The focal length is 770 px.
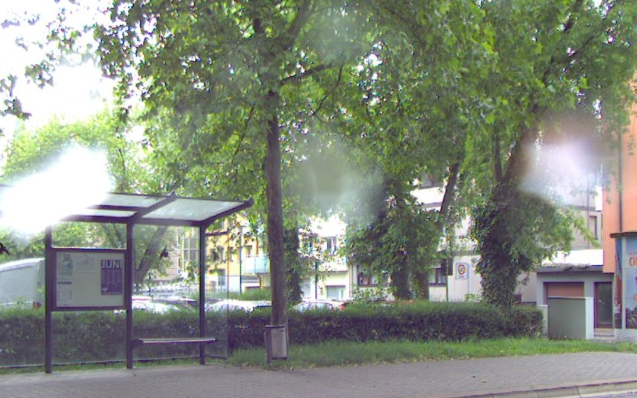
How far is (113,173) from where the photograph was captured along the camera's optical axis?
1756 inches

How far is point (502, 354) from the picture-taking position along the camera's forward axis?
51.8 ft

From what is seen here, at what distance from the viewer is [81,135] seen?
39.1 metres

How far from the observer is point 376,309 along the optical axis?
63.4 ft

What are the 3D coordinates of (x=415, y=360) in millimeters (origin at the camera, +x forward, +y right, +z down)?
(14322, 1737, 2848)

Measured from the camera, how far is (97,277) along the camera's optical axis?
12840mm

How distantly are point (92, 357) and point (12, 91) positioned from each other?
5101 millimetres

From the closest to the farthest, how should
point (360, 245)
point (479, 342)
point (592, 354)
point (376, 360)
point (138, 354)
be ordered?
point (376, 360)
point (138, 354)
point (592, 354)
point (479, 342)
point (360, 245)

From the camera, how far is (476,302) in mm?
21737

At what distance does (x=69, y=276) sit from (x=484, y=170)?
1613cm

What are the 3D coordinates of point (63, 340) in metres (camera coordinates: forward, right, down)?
(14.80, -5.12, 2.72)

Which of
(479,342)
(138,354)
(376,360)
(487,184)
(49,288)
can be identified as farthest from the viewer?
(487,184)

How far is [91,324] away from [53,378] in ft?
15.1

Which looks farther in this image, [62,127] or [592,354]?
[62,127]

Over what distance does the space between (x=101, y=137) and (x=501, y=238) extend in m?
24.0

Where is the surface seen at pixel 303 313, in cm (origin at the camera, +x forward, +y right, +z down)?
(1863, -39, 266)

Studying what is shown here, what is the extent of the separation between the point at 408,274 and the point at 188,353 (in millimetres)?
15035

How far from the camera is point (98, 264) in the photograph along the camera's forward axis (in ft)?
42.1

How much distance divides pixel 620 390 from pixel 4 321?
1071 centimetres

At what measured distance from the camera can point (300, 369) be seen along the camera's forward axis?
12669 millimetres

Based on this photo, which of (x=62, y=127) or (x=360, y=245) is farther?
(x=62, y=127)

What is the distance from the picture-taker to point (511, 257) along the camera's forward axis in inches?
896
